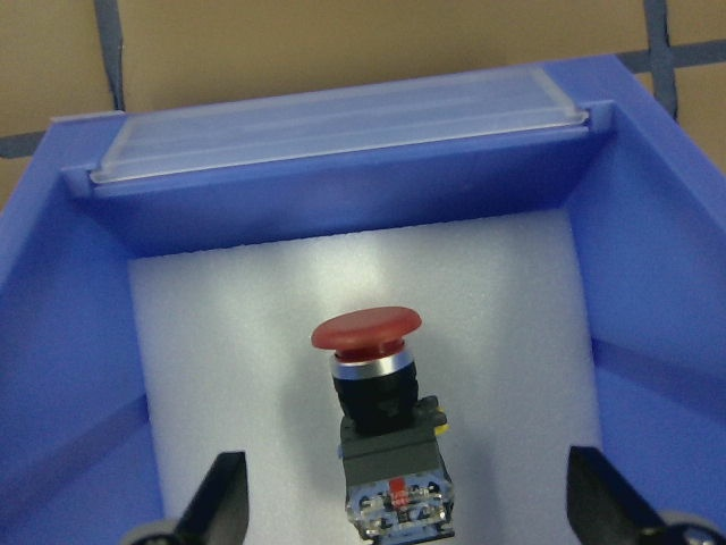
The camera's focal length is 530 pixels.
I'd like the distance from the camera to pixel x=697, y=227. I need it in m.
Somewhere near 0.135 meters.
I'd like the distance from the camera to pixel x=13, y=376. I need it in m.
Somewhere near 0.128 meters.
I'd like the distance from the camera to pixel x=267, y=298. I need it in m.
Somewhere near 0.204 meters.
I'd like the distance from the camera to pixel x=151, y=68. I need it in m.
Somewhere near 0.232 meters.
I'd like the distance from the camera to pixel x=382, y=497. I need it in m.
Somewhere near 0.176 meters.
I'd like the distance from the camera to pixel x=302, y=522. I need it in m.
Somewhere near 0.207 meters.
